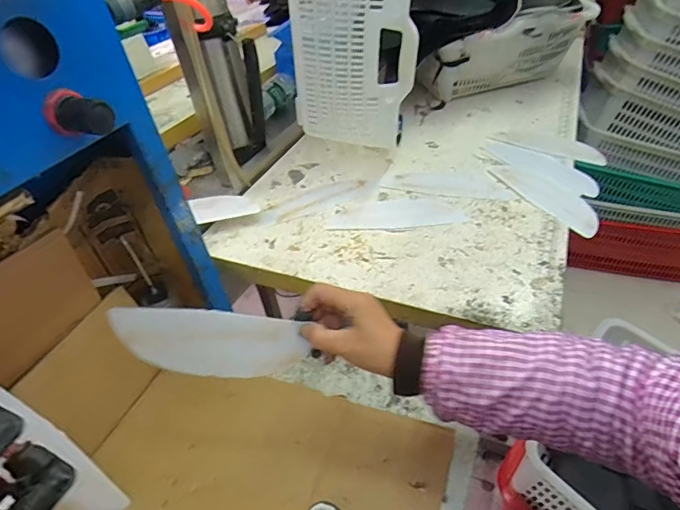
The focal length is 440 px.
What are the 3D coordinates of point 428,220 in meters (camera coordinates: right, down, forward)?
(0.141, -0.055, 0.683)

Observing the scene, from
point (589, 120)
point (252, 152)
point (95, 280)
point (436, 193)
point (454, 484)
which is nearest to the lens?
point (454, 484)

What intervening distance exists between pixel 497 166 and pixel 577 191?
0.148 meters

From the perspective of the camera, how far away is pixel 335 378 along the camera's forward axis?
568 millimetres

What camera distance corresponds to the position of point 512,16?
87.1 cm

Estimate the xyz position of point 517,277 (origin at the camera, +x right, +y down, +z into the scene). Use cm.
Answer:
(24.0, 3.0, 57.5)

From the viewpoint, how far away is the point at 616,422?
34.8cm

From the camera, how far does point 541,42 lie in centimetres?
94.9

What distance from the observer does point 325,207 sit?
0.740 meters

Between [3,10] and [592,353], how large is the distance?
533 millimetres

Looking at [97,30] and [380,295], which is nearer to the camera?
[97,30]

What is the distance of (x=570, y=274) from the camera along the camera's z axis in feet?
4.840

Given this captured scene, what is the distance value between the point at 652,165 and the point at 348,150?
977 mm

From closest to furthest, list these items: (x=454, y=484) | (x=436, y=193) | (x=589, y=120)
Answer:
1. (x=454, y=484)
2. (x=436, y=193)
3. (x=589, y=120)

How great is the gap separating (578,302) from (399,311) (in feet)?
3.716

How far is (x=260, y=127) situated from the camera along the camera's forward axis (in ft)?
2.875

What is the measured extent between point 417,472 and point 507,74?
2.976 feet

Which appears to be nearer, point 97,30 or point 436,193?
point 97,30

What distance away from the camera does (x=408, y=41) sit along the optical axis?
65.4 cm

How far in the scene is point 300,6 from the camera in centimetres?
65.1

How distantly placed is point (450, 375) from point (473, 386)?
0.074ft

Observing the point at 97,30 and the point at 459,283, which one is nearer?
the point at 97,30

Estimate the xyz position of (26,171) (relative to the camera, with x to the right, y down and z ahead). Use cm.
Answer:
(-24.3, -6.5, 36.4)
